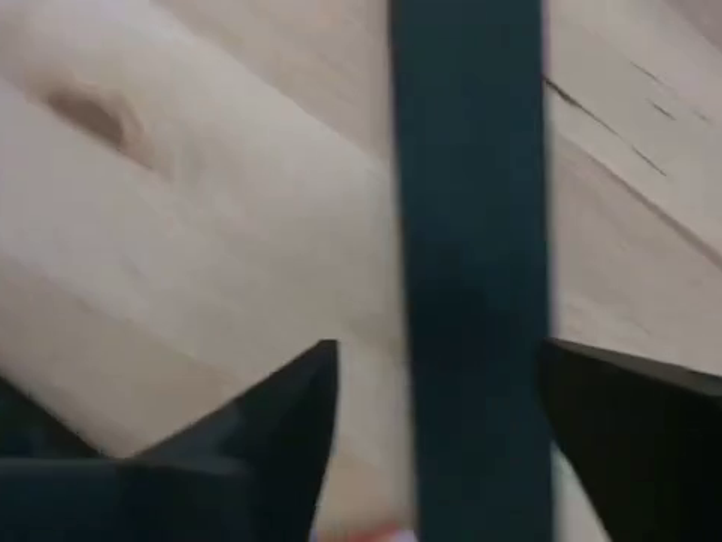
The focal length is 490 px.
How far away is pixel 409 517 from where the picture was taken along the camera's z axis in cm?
17.2

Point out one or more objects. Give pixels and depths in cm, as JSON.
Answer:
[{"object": "flat black strip", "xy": [465, 179], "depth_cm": 16.2}]

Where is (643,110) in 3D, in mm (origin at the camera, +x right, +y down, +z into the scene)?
(100, -57, 166)

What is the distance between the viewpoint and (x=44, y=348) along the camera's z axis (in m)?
0.161

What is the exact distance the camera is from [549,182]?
0.166 metres

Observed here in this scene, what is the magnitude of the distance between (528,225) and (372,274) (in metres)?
0.056

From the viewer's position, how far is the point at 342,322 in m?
0.166

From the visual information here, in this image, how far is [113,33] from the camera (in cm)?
15.5

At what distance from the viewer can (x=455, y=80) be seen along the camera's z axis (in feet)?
0.524

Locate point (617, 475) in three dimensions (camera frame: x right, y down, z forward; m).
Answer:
(0.043, 0.034, 0.078)

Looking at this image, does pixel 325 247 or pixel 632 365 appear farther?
pixel 325 247

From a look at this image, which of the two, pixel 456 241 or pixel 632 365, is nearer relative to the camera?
pixel 632 365

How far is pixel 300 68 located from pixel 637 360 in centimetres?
13.1

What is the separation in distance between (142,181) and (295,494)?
0.120m

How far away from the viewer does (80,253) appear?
15.9cm

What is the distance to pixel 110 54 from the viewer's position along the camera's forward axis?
0.510 feet

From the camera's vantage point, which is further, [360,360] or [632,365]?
[360,360]

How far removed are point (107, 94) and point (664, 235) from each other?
194mm
